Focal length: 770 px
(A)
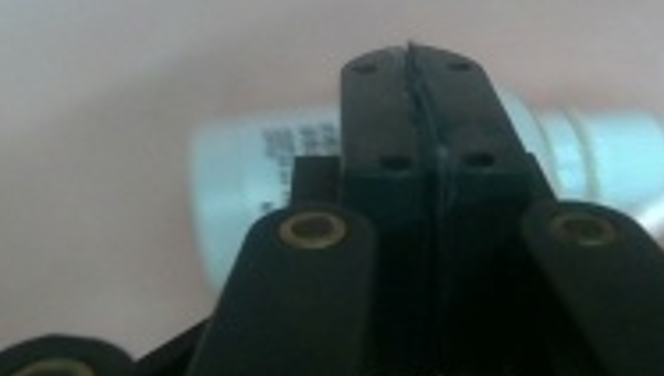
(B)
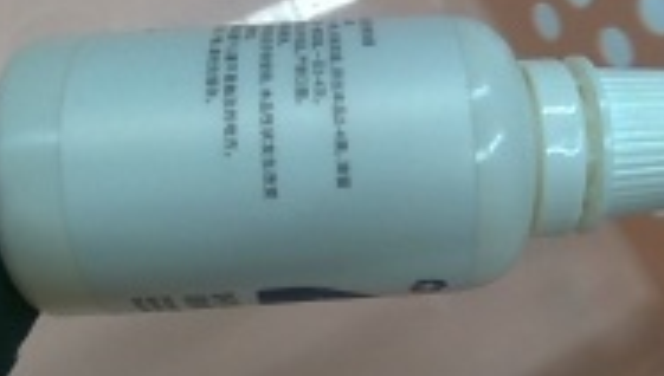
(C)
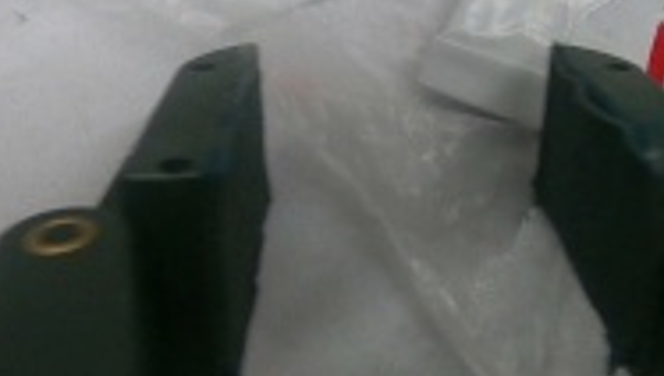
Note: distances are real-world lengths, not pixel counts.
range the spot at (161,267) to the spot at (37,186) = 4.3 cm.
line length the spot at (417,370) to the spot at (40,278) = 5.1 cm.
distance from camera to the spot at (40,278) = 6.1 cm.
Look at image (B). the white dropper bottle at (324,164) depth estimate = 6.8 cm.
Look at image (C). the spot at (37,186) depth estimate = 10.5 cm.
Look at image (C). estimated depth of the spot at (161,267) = 7.0 cm.
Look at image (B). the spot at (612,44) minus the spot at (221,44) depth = 7.6 cm.
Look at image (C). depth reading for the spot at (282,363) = 9.6 cm.
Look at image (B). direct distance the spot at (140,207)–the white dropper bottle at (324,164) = 1.7 cm.
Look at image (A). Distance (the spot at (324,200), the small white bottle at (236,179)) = 3.4 cm.
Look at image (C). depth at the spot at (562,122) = 8.5 cm.
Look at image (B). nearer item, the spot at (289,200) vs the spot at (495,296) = The spot at (289,200).
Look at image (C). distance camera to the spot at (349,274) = 10.1 cm.
